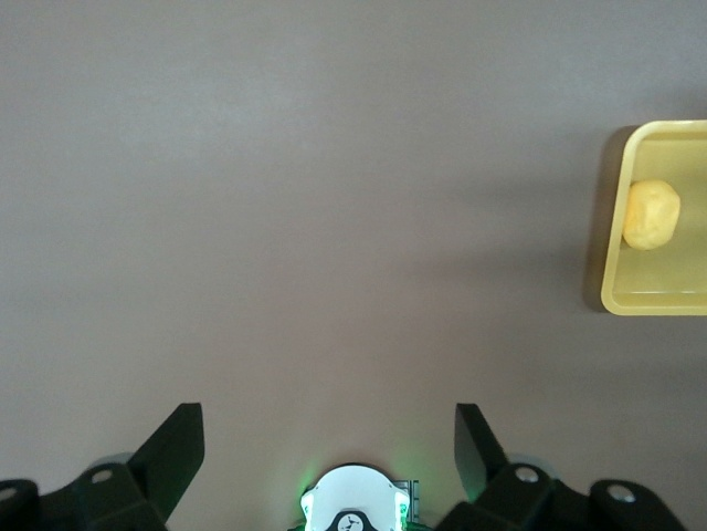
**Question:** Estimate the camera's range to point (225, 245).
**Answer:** Maybe 0.624 m.

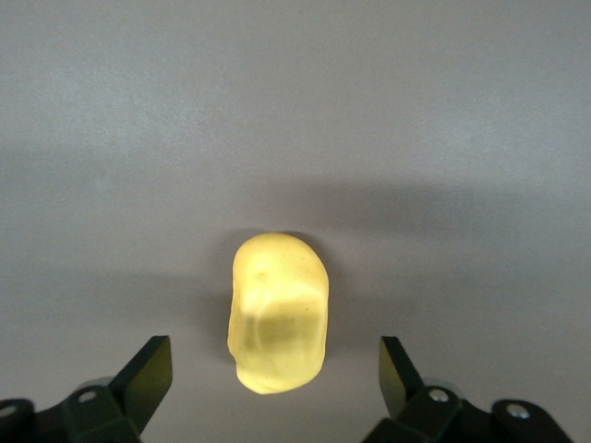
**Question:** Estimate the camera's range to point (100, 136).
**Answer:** Maybe 0.210 m.

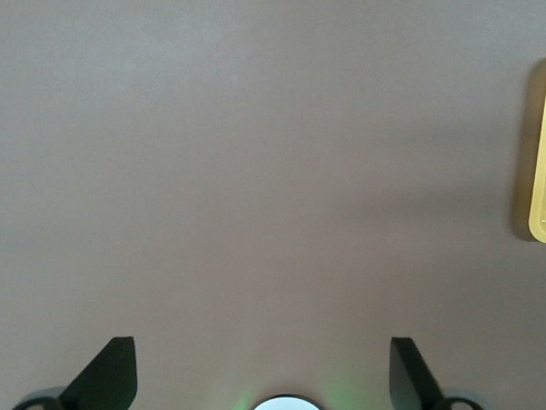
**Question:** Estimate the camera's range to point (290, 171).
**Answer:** Maybe 0.625 m.

